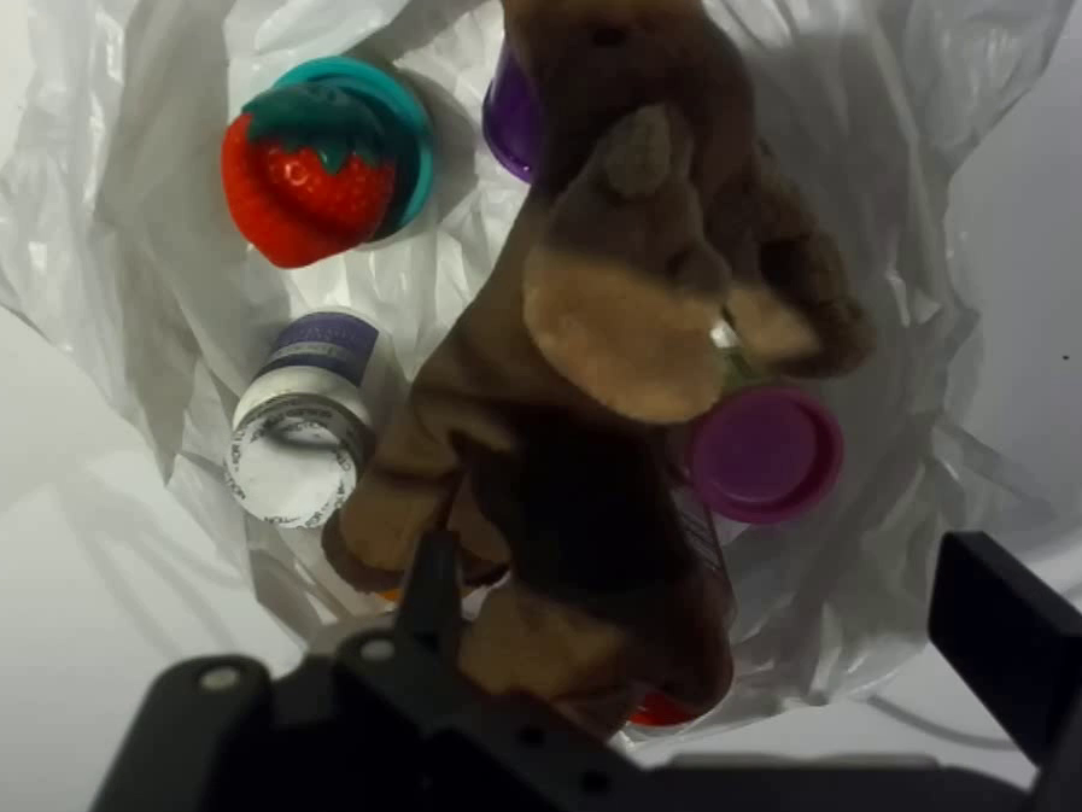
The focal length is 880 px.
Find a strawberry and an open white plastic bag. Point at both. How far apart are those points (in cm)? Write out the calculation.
Strawberry: at (302, 200), depth ~ 21.7 cm
Open white plastic bag: at (879, 579), depth ~ 29.3 cm
Gap across the image ~ 20.1 cm
Depth gap = 29.3 - 21.7 = 7.6 cm
Straight-line distance = sqrt(gap across the image**2 + depth gap**2) = sqrt(20.1**2 + 7.6**2) = 21.5 cm
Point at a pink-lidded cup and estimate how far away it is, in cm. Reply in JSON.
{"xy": [764, 456], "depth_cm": 29.7}
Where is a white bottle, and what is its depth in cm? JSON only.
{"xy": [291, 463], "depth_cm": 26.1}
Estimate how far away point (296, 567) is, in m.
0.29
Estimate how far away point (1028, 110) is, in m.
0.29
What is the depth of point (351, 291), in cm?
31.4
